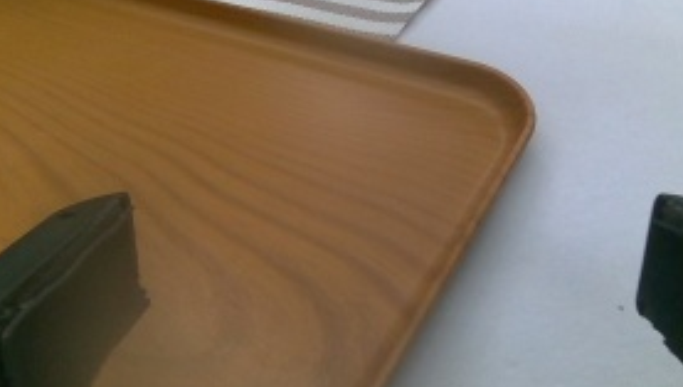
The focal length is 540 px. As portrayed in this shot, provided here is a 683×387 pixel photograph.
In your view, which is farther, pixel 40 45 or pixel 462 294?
pixel 40 45

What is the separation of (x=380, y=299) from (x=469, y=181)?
0.183 ft

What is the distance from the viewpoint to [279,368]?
0.470 feet

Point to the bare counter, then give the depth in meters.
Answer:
[681, 67], 0.227 meters

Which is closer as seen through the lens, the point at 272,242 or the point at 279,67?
the point at 272,242

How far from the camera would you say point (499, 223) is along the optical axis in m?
0.177

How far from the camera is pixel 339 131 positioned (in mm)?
208

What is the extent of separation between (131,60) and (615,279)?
228 mm

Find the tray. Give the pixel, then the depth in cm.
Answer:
[188,156], 20.6 cm

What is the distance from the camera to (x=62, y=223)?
0.258ft

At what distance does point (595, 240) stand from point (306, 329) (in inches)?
3.72

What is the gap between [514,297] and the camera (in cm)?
15.7

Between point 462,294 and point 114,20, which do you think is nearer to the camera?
point 462,294

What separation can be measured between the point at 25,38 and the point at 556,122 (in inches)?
10.76

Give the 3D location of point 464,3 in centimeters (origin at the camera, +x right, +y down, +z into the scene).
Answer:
(6.5, -10.0, 27.9)

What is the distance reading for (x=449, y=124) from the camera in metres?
0.205

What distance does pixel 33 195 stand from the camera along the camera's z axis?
7.76 inches

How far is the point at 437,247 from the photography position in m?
0.166

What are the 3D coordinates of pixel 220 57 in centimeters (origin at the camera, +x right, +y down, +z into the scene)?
(-5.8, -6.5, 25.4)
